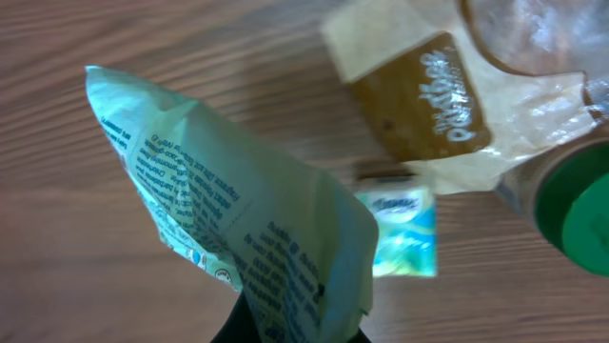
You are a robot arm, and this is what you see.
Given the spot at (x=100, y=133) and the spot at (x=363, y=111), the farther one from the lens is the spot at (x=100, y=133).
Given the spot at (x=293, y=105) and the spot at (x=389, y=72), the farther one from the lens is the spot at (x=293, y=105).
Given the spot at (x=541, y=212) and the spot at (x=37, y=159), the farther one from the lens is the spot at (x=37, y=159).
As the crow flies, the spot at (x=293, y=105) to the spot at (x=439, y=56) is 9.9 cm.
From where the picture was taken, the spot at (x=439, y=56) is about 16.6 cm away.
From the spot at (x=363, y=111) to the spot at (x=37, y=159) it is 27.3 cm.
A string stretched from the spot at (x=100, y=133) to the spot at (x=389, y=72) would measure 22.4 cm.
